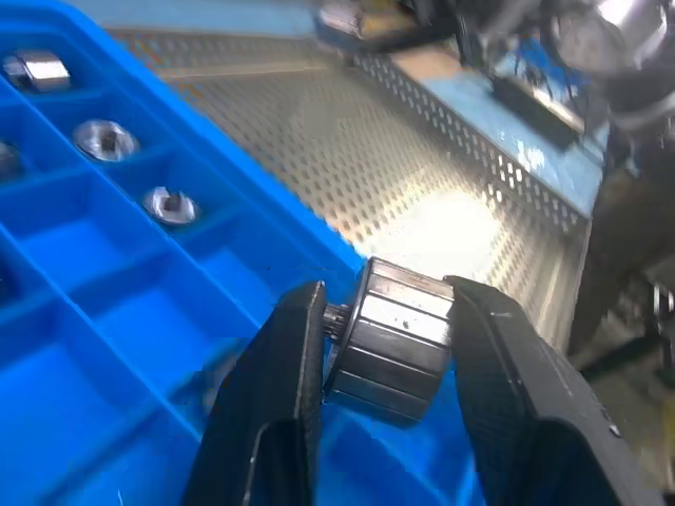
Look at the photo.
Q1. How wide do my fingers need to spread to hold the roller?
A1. 28 mm.

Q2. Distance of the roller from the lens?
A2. 87 mm.

